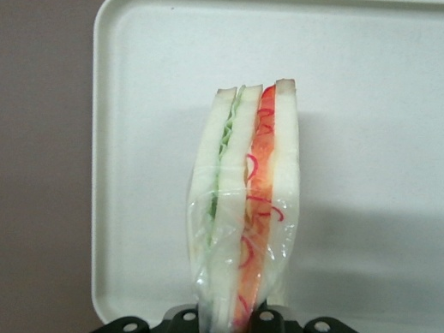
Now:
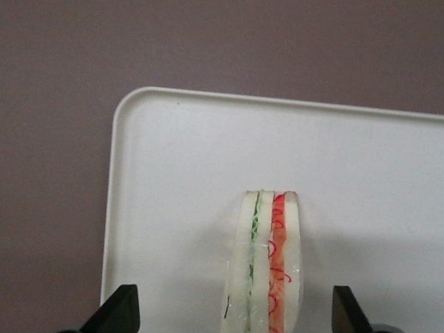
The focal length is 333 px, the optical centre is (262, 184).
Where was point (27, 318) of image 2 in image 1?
[16, 268]
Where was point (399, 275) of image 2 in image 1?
out of view
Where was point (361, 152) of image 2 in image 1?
[406, 62]
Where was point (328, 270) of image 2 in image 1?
[362, 213]
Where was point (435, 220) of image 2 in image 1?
out of view
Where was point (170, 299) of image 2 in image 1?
[172, 248]
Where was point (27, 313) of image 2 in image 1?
[15, 264]
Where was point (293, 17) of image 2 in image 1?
out of view
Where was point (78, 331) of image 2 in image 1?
on the gripper
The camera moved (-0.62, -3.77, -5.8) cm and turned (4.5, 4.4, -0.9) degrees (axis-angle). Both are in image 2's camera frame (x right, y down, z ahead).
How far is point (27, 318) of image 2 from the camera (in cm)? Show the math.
In image 1: (16, 268)
Lens distortion: small
Without the rotation = (16, 268) rotated by (-4.5, -4.4, 0.9) degrees = (-34, 298)
Shift in x = -34 - 27 = -61 px
Pixels from centre = -34 - 262 = -296 px
Depth = (focal length * move right - pixels from centre * move ahead) / shift = (333 * (-0.62) - (-296) * (-5.8)) / (-61) = (-206.46 - 1716.8) / (-61) = -1923.26 / (-61) = 31.5 cm
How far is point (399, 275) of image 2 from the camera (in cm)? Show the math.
In image 1: out of view, so can't triangulate
Depth by eye: about 31.3 cm
